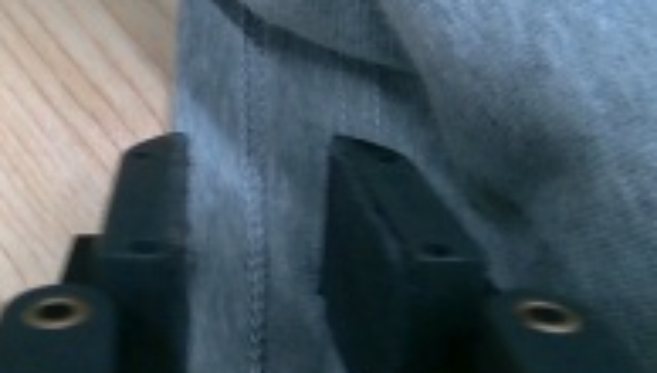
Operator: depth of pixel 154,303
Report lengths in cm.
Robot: 7.3
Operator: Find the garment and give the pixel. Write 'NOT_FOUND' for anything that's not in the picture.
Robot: 580,25
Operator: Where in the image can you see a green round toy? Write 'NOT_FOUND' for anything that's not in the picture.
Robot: NOT_FOUND
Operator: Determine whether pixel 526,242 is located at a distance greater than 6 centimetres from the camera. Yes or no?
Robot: yes
